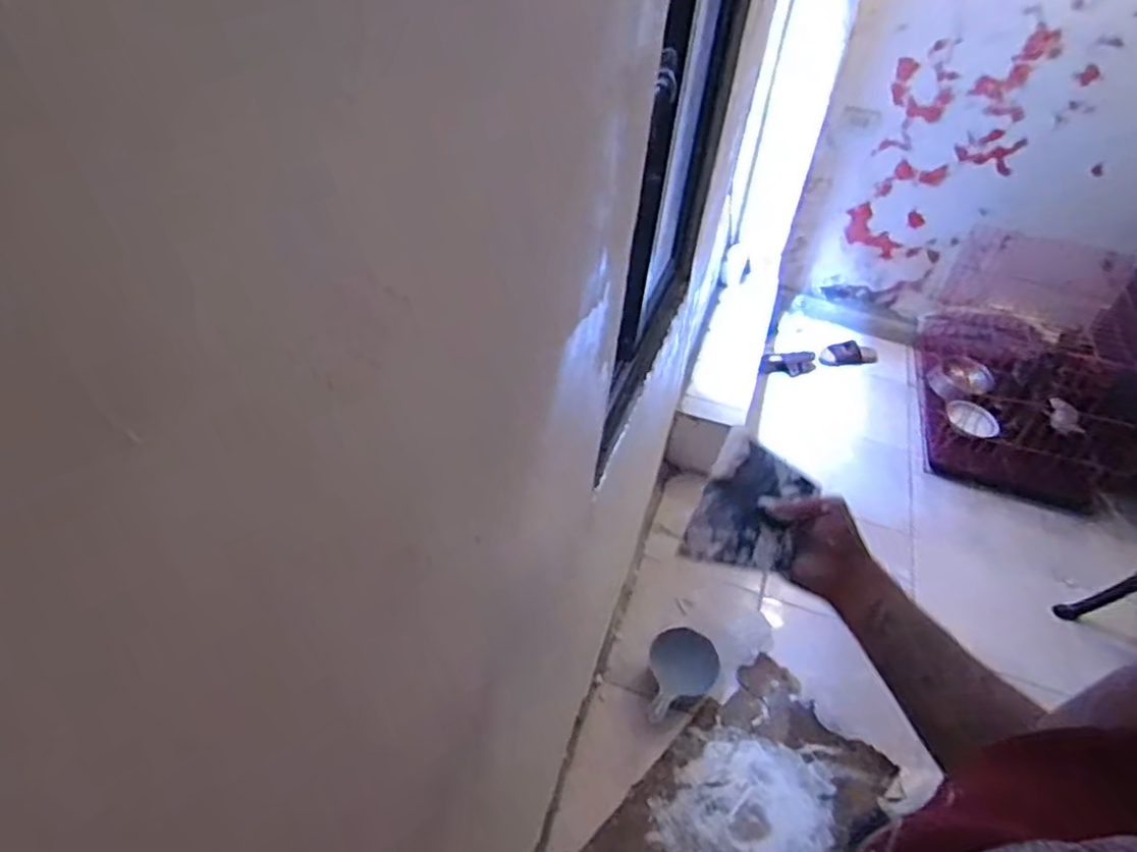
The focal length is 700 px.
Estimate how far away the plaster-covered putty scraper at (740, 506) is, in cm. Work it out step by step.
Endpoints: (753, 440), (704, 561)
Physical size ≈ 12.1 cm
Apparent size = sqrt((753 - 704)^2 + (561 - 440)^2) = 131 px
Depth = focal length * physical size / apparent size = 700 * 12.1 / 131 = 64.7 cm
